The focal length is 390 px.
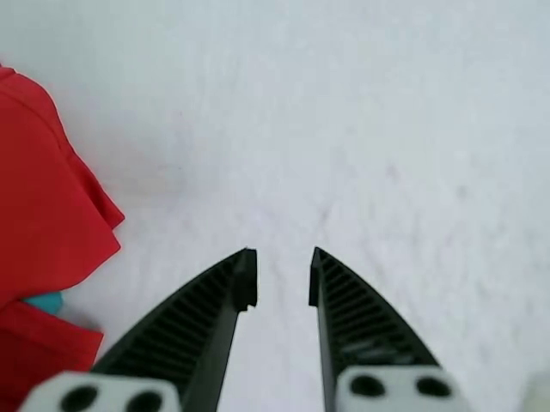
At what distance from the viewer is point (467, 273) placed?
212 mm

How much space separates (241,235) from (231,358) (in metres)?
0.065

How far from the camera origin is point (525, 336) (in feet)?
0.685

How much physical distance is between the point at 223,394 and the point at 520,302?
167mm

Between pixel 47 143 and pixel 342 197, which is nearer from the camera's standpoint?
pixel 47 143

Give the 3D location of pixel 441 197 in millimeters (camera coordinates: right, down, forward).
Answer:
(93, -4, 216)

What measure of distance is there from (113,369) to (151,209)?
0.142 metres

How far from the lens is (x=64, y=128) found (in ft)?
0.715

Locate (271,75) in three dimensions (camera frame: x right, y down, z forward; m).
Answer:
(-0.002, -0.074, 0.223)

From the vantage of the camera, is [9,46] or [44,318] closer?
[44,318]

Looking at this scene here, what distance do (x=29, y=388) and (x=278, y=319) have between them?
126 millimetres

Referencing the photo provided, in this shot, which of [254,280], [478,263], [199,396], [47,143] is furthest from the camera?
[478,263]

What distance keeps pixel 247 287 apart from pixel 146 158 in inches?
4.91

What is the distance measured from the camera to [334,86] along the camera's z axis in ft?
0.729

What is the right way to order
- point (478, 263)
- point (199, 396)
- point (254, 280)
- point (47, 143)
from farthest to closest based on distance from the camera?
point (478, 263) → point (47, 143) → point (254, 280) → point (199, 396)

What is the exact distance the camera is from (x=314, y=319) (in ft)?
0.686

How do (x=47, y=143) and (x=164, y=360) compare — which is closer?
(x=164, y=360)

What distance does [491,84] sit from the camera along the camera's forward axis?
0.223 metres

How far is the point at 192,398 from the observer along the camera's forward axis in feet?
0.252

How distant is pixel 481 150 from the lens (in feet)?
0.719

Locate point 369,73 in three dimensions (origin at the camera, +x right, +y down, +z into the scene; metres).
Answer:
(0.055, -0.076, 0.223)

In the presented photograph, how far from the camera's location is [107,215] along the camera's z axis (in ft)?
0.681

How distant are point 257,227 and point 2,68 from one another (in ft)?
0.488
